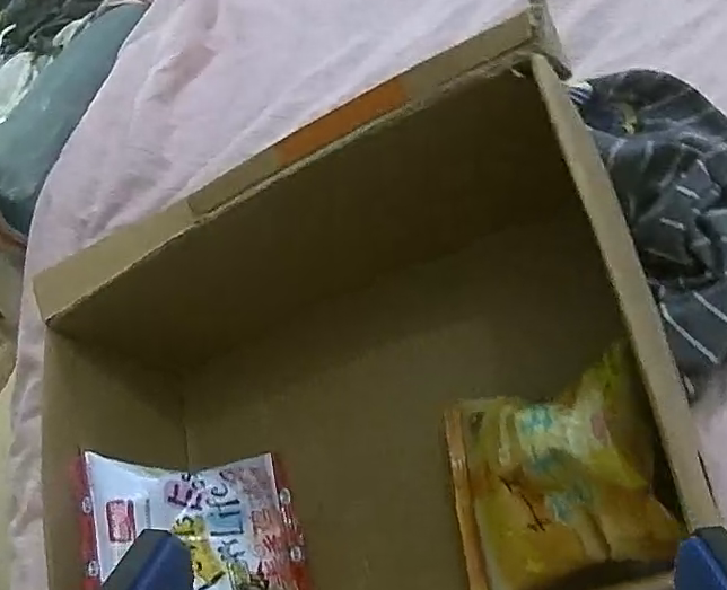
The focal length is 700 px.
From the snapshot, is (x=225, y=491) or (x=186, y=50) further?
(x=186, y=50)

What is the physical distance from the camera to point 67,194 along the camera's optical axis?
0.589 metres

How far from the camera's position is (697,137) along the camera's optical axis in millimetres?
297

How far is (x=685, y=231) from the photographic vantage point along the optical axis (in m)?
0.280

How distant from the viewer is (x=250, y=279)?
334mm

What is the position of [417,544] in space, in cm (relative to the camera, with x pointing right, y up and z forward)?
(2.2, -10.9, 29.2)

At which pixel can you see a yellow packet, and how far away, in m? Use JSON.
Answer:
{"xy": [553, 492], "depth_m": 0.233}

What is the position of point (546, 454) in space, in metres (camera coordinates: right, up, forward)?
(0.061, -0.053, 0.225)

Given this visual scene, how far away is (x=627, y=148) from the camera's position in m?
0.303

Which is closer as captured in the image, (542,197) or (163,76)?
(542,197)

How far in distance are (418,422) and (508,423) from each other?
78 mm

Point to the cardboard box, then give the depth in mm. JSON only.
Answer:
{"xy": [347, 298], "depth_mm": 362}

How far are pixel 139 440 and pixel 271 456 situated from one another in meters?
0.077

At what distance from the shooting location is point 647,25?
444mm

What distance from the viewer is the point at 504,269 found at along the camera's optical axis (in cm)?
31.8

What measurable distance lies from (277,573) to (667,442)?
0.198 metres

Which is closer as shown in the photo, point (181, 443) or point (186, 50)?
point (181, 443)

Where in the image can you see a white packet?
(186, 524)

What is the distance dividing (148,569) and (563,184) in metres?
0.250

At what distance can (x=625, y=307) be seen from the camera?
0.182 metres
